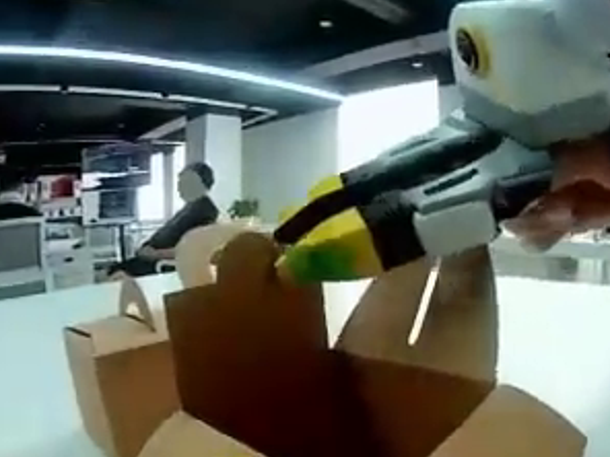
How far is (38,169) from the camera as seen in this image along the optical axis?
5.28m

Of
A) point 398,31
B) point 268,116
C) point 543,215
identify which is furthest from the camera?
point 268,116

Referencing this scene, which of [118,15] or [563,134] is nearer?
[563,134]

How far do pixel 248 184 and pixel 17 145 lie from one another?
3.47 m

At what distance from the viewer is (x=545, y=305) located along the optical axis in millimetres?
603

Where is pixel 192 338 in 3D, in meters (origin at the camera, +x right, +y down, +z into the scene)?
(-0.049, 0.046, 0.178)

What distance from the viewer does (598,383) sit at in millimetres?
305

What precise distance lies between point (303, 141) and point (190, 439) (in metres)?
5.71

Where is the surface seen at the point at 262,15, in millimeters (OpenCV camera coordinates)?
(-416, -1843, 3451)

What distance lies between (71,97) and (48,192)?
5.090 ft

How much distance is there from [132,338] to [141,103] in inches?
218.16

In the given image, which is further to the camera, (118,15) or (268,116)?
(268,116)

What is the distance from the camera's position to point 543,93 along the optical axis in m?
0.15

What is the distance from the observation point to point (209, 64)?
4108 millimetres

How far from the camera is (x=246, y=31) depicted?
3.74 metres

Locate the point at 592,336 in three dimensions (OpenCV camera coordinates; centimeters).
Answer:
(34.6, 12.7, 43.4)

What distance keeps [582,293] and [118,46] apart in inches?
153.59

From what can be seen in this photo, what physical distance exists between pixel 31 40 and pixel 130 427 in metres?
3.83

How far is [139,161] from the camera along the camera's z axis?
10.254 feet

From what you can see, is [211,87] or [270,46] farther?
[211,87]

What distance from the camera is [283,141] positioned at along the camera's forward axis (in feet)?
19.37

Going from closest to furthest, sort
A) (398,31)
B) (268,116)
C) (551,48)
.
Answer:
1. (551,48)
2. (398,31)
3. (268,116)

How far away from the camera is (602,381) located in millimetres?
307
